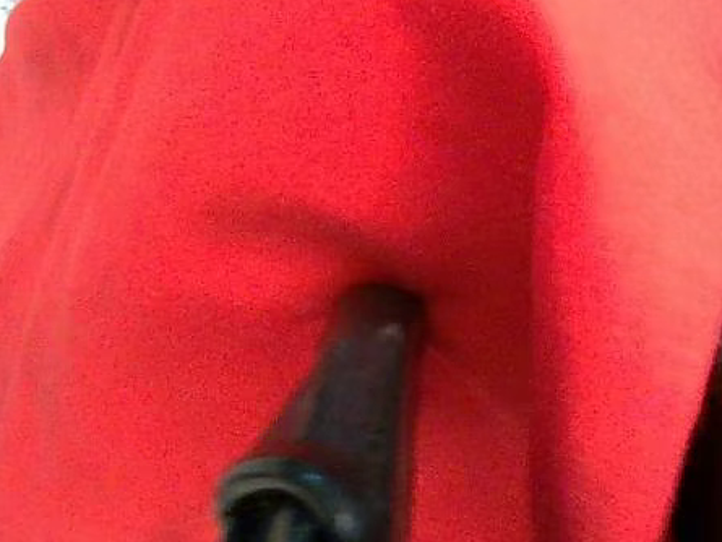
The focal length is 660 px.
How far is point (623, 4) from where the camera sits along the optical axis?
0.207ft

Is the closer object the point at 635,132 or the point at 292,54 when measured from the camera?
the point at 635,132

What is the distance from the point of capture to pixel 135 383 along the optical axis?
0.382ft

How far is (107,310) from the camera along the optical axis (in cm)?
11.4

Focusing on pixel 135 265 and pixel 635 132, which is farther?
pixel 135 265

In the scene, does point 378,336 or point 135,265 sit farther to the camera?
point 135,265

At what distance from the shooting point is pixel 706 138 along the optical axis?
62mm

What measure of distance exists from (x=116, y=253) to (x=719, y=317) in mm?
90

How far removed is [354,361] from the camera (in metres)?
0.067

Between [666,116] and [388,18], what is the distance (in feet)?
0.104

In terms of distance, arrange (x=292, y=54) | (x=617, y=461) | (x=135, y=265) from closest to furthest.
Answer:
1. (x=617, y=461)
2. (x=292, y=54)
3. (x=135, y=265)

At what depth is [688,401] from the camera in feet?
0.185

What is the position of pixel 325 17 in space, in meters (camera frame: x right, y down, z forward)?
(-0.004, -0.030, 0.077)

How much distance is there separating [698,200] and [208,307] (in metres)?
0.071

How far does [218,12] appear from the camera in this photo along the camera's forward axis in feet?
0.299

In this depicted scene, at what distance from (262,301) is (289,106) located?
0.097 feet

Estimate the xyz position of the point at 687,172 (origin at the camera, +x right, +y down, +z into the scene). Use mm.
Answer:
(30, -9, 59)

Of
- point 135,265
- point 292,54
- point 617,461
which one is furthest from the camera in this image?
point 135,265

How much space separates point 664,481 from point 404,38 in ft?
0.171

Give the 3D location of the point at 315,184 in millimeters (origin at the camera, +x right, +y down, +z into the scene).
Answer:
(-6, -11, 86)

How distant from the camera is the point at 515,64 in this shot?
0.204 feet

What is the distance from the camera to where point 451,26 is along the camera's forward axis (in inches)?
2.65
